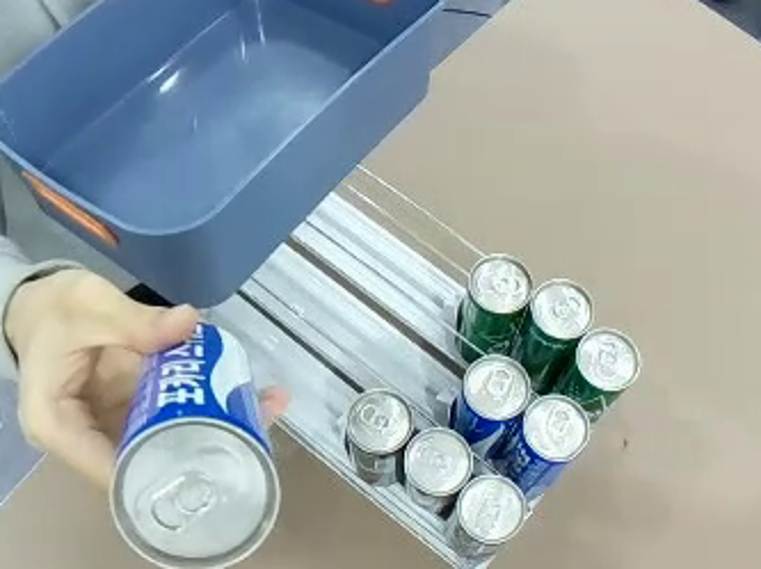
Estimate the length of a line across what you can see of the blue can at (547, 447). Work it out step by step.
Actual span ≈ 4.4 cm
Opposite edges: (521, 423), (565, 463)
Span in the image = √((565 - 521)² + (463 - 423)²) = 59 px
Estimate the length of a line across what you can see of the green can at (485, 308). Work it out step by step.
Actual span ≈ 5.1 cm
Opposite edges: (461, 301), (522, 320)
Span in the image = √((522 - 461)² + (320 - 301)²) = 64 px
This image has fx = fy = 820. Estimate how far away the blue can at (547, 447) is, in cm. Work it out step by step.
Distance from the camera = focal length × actual span / span in the image = 820 × 4.4 / 59 = 61.2 cm
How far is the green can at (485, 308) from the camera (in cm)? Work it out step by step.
Distance from the camera = focal length × actual span / span in the image = 820 × 5.1 / 64 = 65.3 cm
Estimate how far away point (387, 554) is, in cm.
71.2
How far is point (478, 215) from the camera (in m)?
0.822
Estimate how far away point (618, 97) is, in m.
0.880
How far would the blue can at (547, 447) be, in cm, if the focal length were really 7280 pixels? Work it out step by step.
Distance from the camera = focal length × actual span / span in the image = 7280 × 4.4 / 59 = 542.9 cm
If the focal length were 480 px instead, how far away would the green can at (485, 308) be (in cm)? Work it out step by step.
Distance from the camera = focal length × actual span / span in the image = 480 × 5.1 / 64 = 38.2 cm
